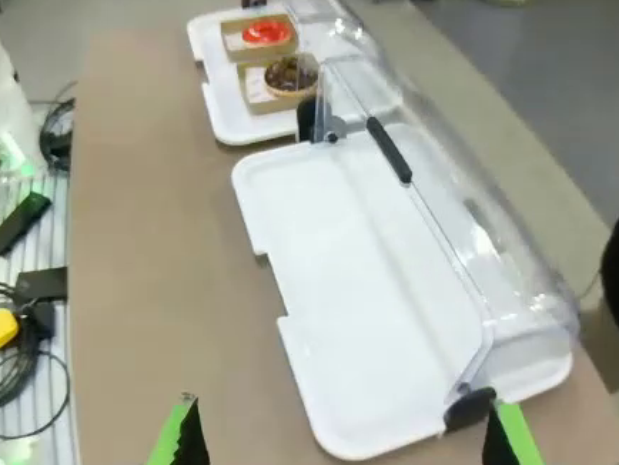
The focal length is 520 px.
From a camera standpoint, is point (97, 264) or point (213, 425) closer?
point (213, 425)

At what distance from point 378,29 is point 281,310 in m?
2.585

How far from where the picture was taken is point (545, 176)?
201.8cm

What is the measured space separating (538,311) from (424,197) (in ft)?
0.467

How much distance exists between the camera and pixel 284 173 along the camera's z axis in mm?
742

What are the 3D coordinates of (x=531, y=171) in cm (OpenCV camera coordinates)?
(92.5, -26.5, 202.9)

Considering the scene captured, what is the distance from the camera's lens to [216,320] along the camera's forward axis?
605 millimetres

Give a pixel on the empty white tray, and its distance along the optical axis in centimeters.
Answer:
(361, 285), 61.8 centimeters

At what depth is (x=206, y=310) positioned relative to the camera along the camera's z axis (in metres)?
0.614

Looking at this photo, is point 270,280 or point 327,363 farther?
point 270,280

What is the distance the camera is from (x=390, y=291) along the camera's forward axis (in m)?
0.613

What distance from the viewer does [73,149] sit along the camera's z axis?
0.829 m

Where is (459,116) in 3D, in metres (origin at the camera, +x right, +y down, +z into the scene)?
(0.685, -0.539, 2.272)

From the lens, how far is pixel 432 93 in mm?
2393

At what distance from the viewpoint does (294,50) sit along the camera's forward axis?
967 millimetres

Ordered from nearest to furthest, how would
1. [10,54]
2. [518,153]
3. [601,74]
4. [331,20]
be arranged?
[331,20] < [518,153] < [601,74] < [10,54]

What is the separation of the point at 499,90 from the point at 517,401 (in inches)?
89.09

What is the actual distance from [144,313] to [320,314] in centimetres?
21.7
